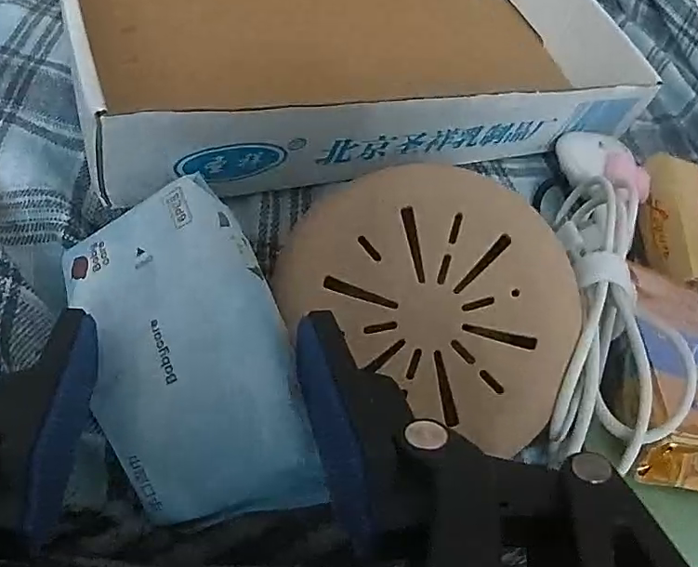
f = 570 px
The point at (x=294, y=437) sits 9.1 cm from the camera.
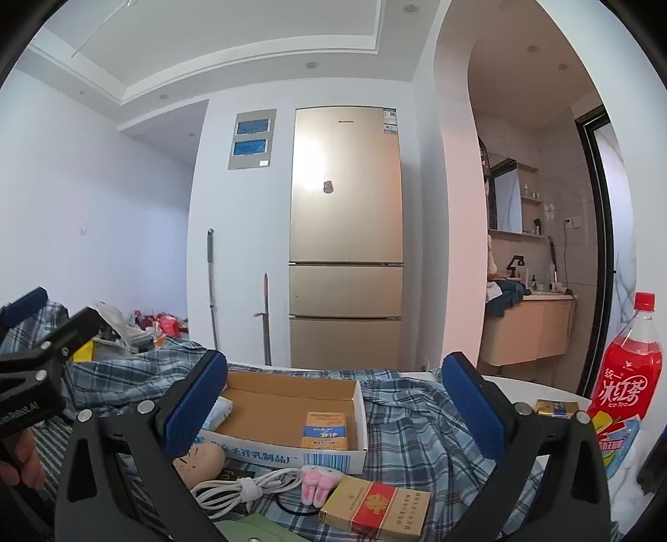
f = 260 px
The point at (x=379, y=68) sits 143.9 cm from the camera.
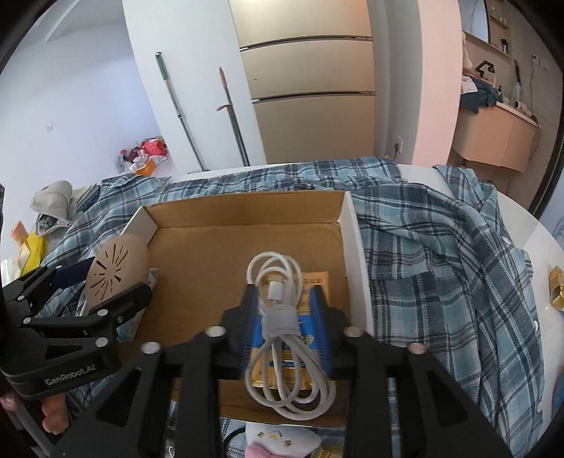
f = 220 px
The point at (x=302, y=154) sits 95.5 cm from the camera.
